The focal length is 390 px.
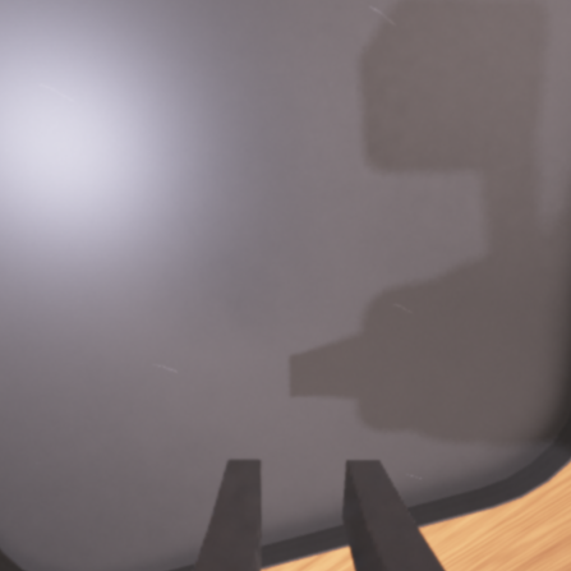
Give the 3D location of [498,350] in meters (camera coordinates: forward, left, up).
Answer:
(0.178, -0.095, -0.030)

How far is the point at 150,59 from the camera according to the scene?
0.383ft

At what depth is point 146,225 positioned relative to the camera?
133mm

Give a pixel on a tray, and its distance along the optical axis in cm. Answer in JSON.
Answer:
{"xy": [251, 245], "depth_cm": 14.1}

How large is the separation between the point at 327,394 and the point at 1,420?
135 mm

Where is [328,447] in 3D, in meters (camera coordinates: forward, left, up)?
(0.182, -0.021, -0.078)

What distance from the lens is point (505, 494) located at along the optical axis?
204mm

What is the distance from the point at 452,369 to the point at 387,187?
8.9cm

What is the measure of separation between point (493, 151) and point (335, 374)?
0.102 meters

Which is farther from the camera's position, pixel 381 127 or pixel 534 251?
pixel 534 251

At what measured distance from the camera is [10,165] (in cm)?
12.0

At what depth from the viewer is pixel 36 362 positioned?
143mm

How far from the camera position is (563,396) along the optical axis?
7.68 inches

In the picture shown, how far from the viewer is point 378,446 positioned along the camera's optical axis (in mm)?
187

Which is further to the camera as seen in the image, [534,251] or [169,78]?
[534,251]

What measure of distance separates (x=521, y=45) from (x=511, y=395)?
0.472 feet

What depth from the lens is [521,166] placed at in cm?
14.8
